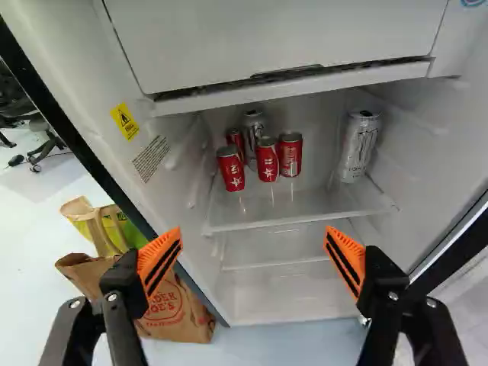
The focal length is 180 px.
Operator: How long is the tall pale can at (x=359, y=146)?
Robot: It's about 15.4 cm long.
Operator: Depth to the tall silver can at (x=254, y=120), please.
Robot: Approximately 42.0 cm.
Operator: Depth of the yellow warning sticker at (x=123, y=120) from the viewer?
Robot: It's roughly 18.6 cm from the lens.
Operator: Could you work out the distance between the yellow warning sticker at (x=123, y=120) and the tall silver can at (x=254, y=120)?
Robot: Estimated: 28.6 cm.
